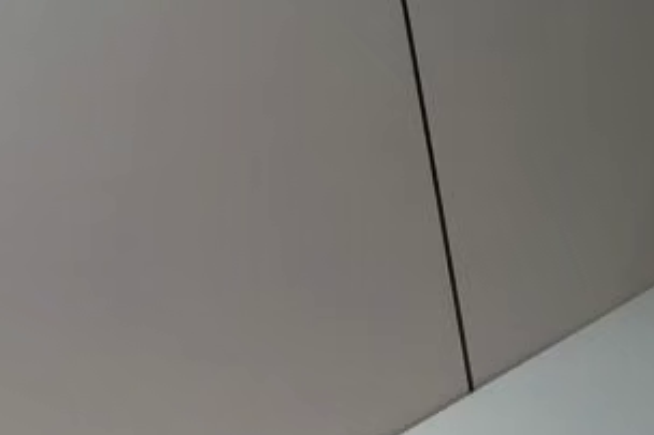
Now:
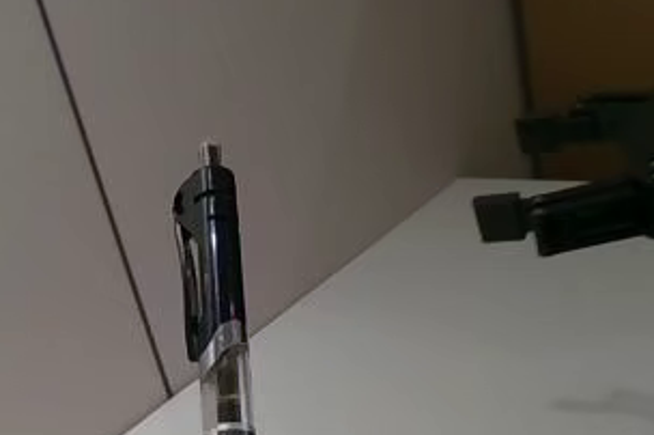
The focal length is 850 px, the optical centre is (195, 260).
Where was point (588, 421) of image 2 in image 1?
out of view
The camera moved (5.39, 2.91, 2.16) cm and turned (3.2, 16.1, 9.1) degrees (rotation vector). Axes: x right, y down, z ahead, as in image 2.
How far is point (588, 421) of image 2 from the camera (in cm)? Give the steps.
Same point in image 1: out of view, so can't triangulate
Estimated depth ≈ 47.7 cm
